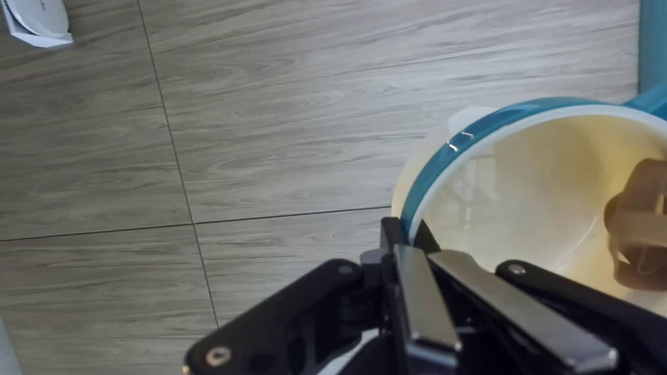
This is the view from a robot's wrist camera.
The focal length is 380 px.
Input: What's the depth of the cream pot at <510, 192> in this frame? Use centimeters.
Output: 19.5 centimeters or so.
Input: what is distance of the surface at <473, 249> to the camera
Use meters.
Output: The depth is 0.201 meters.
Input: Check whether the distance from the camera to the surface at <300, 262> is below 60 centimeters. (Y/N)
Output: N
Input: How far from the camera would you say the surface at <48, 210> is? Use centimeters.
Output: The camera is 90.5 centimeters from the surface at <48, 210>.
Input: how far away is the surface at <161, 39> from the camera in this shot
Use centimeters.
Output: Roughly 76.9 centimeters from the viewpoint.
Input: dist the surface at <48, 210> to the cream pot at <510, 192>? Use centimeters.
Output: Estimated: 104.6 centimeters.
